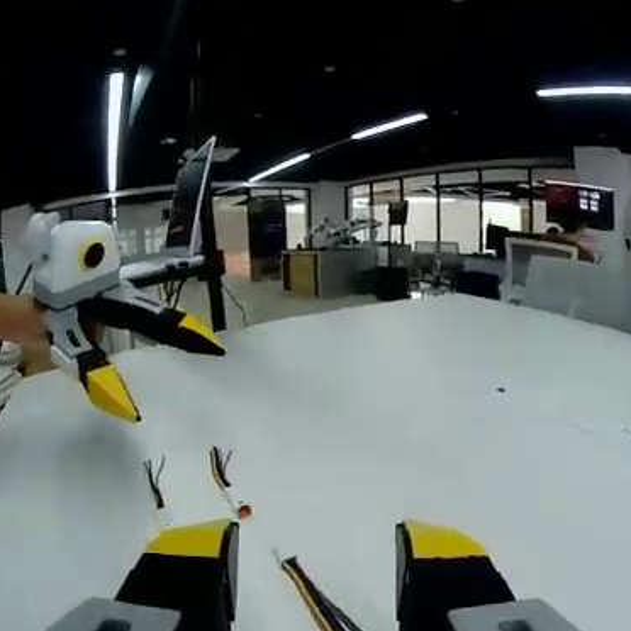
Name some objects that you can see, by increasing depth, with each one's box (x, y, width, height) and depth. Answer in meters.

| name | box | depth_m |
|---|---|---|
| black yellow wire bundle | [209, 446, 44, 75] | 0.289 |
| black monitor | [166, 137, 49, 117] | 0.668 |
| gray chair | [521, 256, 61, 61] | 0.868 |
| black monitor | [544, 180, 70, 51] | 2.256 |
| black monitor | [485, 224, 27, 34] | 4.363 |

